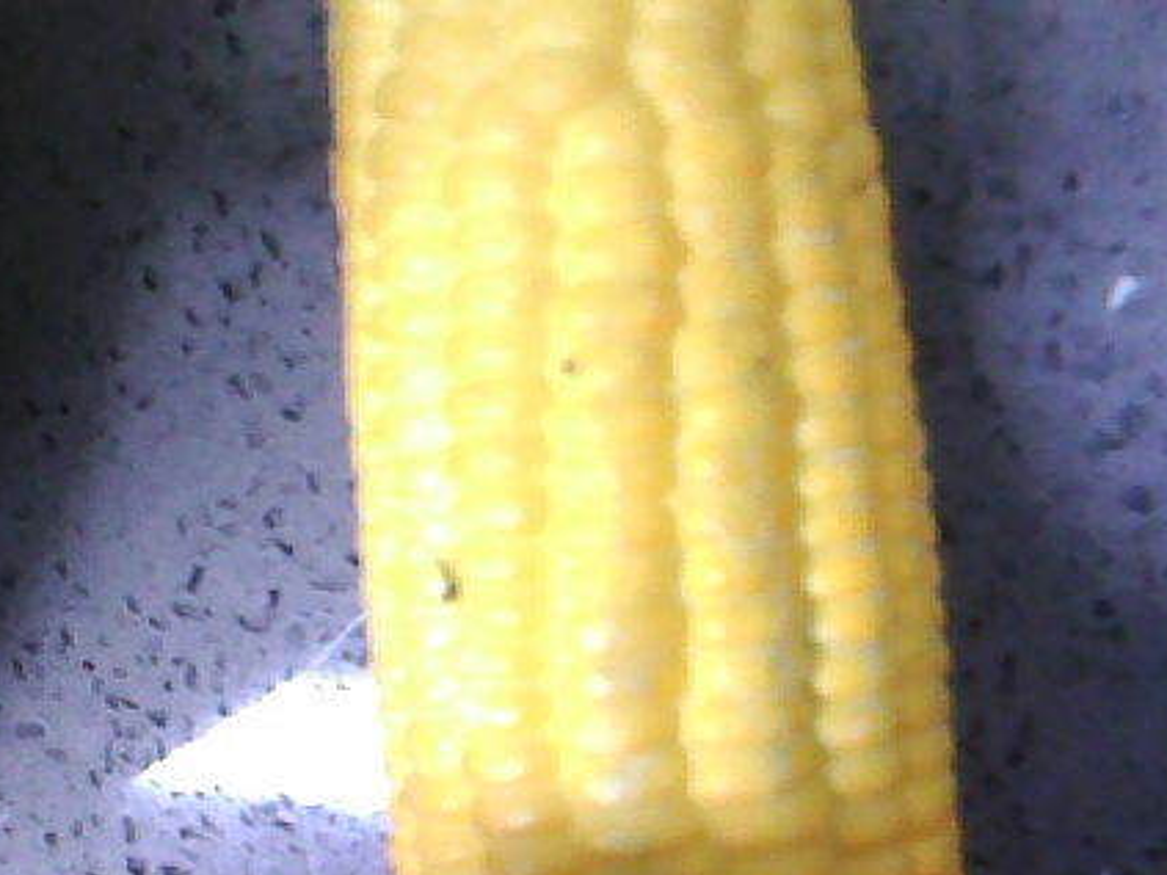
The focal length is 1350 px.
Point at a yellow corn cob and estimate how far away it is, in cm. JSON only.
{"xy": [655, 572], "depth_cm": 9.8}
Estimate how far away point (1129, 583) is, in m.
0.137
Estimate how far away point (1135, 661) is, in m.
0.138
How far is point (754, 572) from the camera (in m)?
0.099
